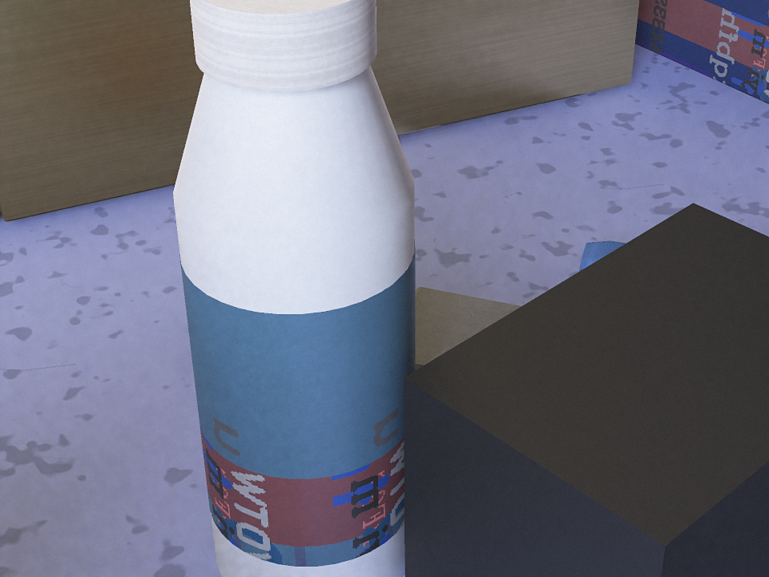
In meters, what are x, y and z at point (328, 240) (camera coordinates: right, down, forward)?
(-0.009, -0.008, 0.219)

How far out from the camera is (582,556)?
0.718 ft

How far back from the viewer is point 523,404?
0.23 metres

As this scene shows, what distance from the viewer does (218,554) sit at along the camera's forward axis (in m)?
0.28

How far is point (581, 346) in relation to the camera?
243 mm

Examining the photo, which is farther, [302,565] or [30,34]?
[30,34]

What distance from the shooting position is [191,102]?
39.4 centimetres

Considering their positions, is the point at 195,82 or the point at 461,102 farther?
the point at 461,102

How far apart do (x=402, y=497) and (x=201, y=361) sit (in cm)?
5.1

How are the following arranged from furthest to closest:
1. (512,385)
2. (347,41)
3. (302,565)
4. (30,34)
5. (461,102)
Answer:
(461,102), (30,34), (302,565), (512,385), (347,41)

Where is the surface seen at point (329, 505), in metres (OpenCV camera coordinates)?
(-0.010, 0.041, 0.252)

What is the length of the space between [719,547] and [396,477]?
0.07 metres

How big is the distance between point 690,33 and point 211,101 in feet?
0.95

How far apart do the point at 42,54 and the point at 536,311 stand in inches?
7.16

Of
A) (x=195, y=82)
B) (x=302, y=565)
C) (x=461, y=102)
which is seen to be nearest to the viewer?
(x=302, y=565)

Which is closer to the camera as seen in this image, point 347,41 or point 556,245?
point 347,41

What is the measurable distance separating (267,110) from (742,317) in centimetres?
9.9

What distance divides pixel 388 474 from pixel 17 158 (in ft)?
0.59

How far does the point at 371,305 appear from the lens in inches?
9.08

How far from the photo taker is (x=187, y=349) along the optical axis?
343mm

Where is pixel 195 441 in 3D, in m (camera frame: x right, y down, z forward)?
(-0.044, 0.036, 0.313)

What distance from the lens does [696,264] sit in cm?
26.5

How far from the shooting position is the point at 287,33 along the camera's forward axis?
0.20m
